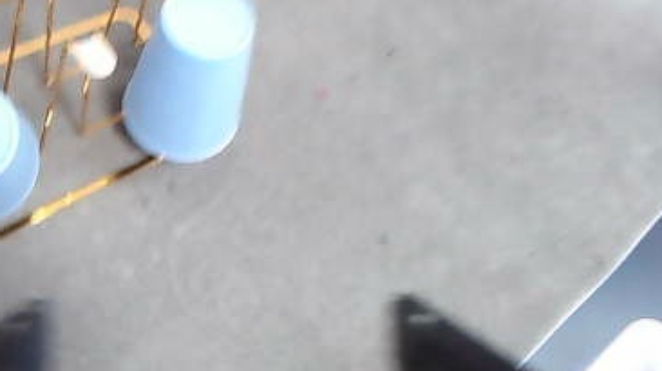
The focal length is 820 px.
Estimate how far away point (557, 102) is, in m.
0.74
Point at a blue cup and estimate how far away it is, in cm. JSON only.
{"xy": [189, 84], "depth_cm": 49.5}
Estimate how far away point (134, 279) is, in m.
0.56
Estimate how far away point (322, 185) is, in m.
0.64
